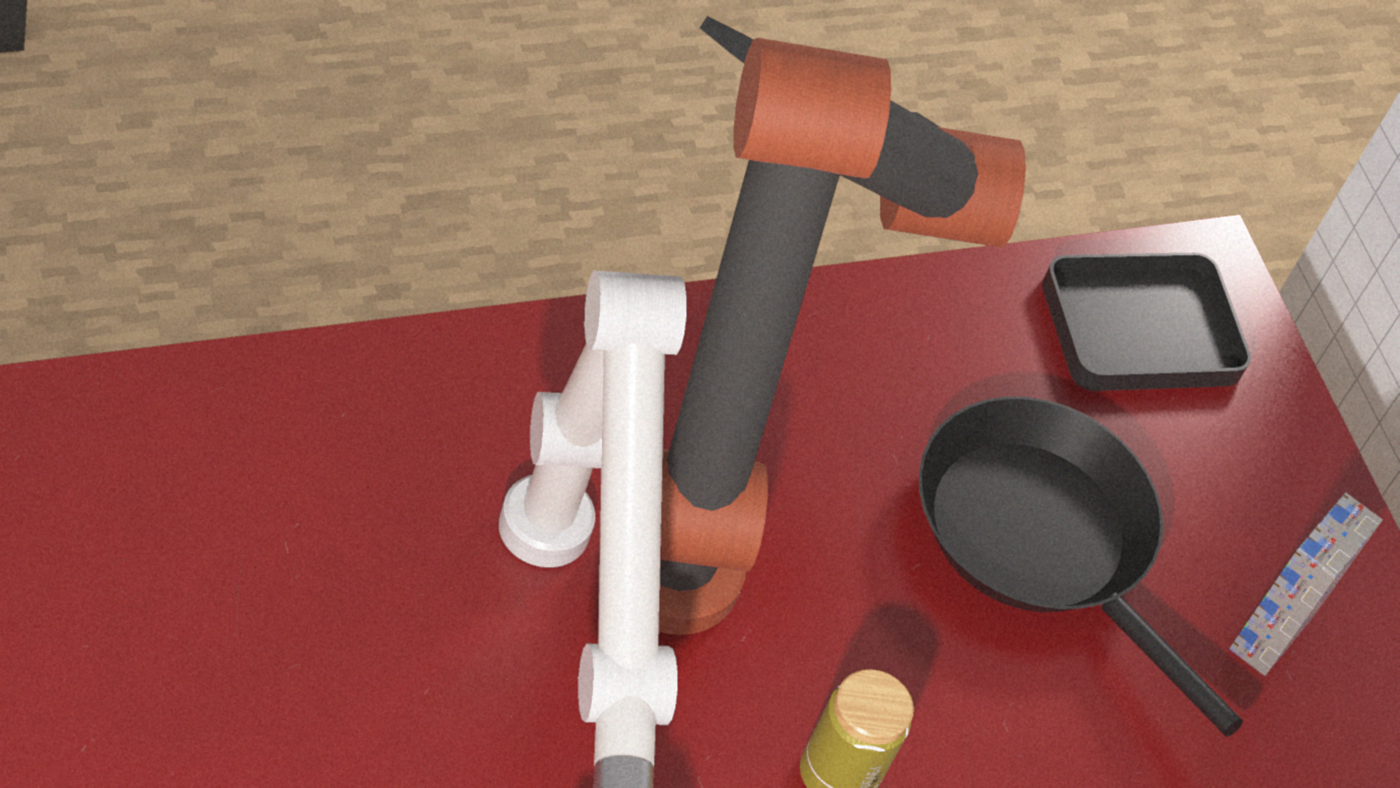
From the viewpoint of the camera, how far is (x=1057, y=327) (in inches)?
119.65

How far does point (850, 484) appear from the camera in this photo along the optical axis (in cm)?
287.3

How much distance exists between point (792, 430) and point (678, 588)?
25.3cm

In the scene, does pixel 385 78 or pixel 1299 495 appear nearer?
pixel 1299 495

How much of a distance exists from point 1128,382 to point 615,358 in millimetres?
770

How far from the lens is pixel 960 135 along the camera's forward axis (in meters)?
2.659

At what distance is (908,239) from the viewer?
4192mm

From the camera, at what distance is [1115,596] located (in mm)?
2807

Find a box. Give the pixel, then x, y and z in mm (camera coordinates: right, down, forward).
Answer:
[1305, 583], at (546, 171, 2740)

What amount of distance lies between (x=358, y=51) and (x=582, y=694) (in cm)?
186.1

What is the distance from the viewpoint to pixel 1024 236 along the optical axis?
4243 mm

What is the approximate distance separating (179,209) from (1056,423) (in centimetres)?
146.1

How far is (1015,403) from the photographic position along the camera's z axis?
9.586ft

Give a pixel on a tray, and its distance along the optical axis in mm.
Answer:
[1145,321], 3072 mm

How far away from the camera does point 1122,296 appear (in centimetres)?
308.6

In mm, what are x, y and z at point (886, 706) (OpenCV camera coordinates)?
(159, 266, 2582)

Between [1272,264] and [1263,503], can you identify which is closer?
[1263,503]

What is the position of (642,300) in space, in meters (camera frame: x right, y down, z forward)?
(-0.045, -0.074, 2.397)

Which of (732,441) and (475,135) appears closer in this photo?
(732,441)
